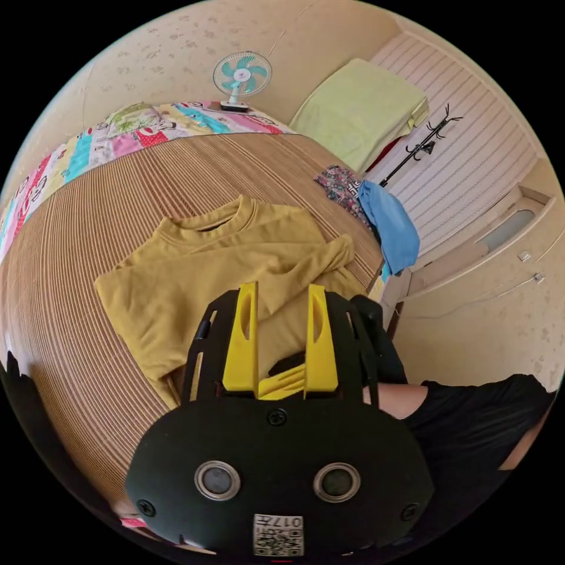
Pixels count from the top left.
Q1. Pixel (375,242) is how far from the camera (millimetres)? Tell me briefly.
A1. Its depth is about 732 mm.

Q2. Which of pixel (192,175) and pixel (263,316) is the camera farther from? Tell me briefly.
A2. Pixel (192,175) is further.

Q3. Compare the depth of pixel (204,288) and pixel (243,190); which is closer to the camera? Tell me briefly.
A3. It looks like pixel (204,288) is nearer.

Q4. Quick one: depth of pixel (216,183) (millimetres)? Tell me briefly.
A4. The camera is 485 mm from pixel (216,183).

Q5. Looking at this photo, what's the depth of pixel (272,364) (millimetres)? Tell me briefly.
A5. 326 mm from the camera.

